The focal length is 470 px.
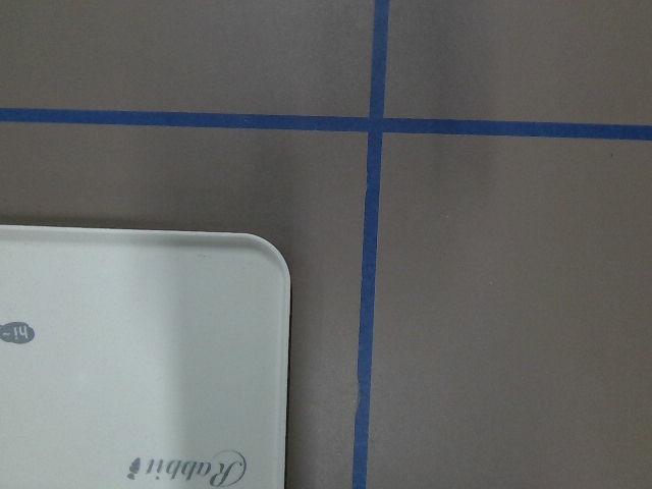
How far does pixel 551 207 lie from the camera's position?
0.329 metres

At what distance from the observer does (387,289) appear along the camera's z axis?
0.336 m

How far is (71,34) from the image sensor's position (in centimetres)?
33.7

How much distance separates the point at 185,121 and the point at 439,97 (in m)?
0.180

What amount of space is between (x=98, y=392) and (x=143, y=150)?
17.9 centimetres

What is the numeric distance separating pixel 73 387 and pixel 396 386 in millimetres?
235

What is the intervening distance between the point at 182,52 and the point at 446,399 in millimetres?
312

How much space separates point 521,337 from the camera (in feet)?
1.095

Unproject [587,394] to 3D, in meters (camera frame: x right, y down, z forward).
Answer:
(0.186, 0.108, 0.334)

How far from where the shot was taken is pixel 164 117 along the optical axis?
336mm

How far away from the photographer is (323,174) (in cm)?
33.4

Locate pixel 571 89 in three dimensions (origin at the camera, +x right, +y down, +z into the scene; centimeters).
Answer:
(17.0, -10.7, 32.5)

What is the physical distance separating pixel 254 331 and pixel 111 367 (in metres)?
0.108

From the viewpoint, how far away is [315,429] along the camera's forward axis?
0.342m

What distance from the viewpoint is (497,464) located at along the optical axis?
338 mm

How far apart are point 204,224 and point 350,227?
105mm

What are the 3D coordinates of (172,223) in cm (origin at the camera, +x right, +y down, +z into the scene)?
(-11.1, -1.4, 33.9)

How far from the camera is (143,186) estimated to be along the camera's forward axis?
0.339m
